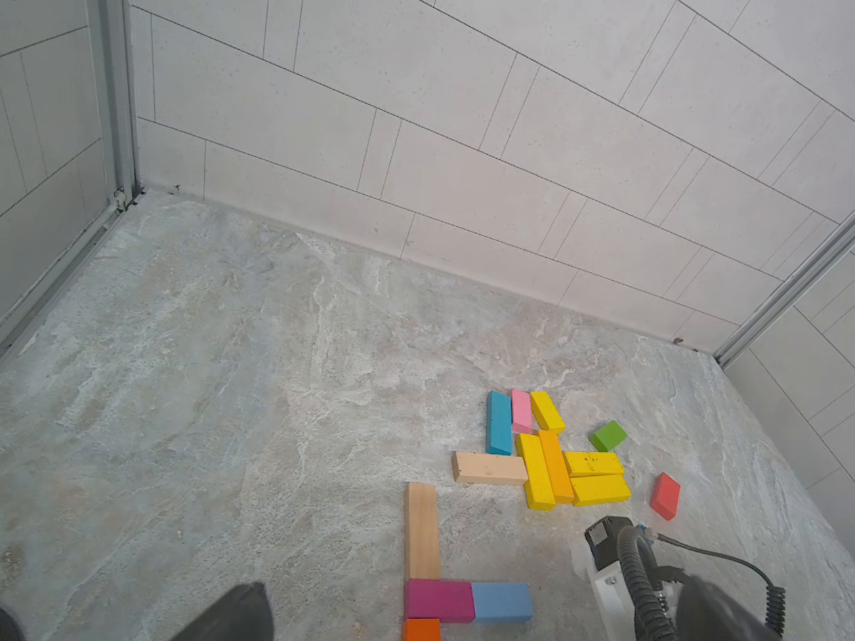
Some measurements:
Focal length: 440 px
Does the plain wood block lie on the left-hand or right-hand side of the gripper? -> That's left.
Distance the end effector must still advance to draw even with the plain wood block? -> About 22.9 centimetres along the axis.
